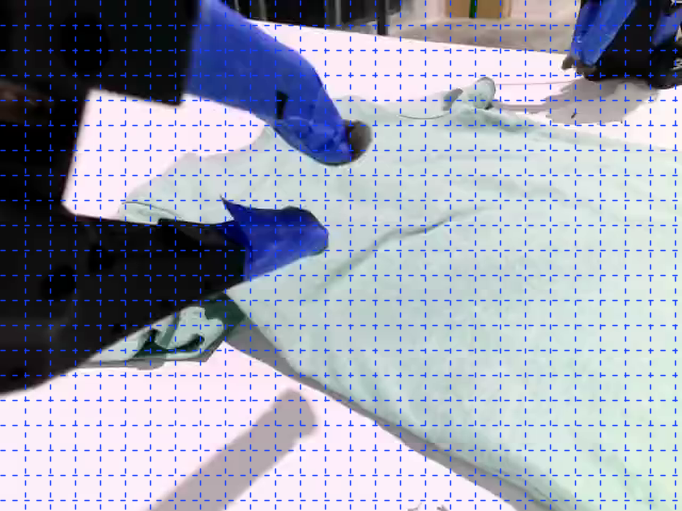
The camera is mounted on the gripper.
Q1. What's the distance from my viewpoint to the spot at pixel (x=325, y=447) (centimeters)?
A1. 13.2 centimetres

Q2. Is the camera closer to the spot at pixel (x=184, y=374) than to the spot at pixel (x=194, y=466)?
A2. no

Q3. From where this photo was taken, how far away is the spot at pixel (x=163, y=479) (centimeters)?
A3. 12.6 centimetres

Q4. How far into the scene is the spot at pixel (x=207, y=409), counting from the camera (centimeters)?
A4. 14.2 centimetres

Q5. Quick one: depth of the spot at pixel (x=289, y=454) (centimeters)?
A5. 13.1 centimetres

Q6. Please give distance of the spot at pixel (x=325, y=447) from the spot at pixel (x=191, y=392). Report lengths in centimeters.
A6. 4.8 centimetres

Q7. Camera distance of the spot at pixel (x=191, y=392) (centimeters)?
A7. 14.7 centimetres

